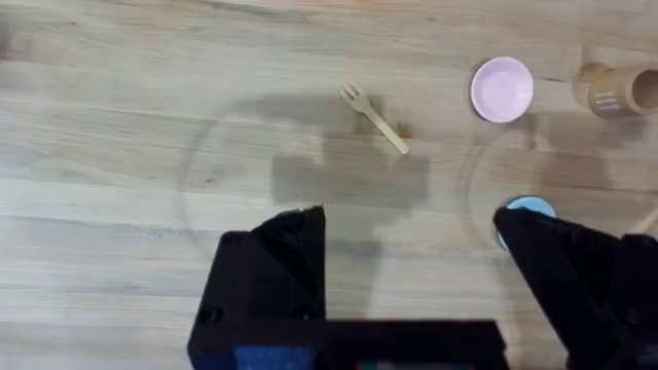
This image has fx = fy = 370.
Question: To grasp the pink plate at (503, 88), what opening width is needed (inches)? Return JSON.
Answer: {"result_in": 3.2}

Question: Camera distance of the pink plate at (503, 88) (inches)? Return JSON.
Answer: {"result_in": 18.5}

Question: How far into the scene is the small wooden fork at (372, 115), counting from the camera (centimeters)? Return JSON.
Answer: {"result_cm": 46.5}

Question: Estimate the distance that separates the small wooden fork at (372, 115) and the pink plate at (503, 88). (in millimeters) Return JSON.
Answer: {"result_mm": 168}

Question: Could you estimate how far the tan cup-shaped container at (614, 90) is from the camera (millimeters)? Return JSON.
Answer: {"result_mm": 441}

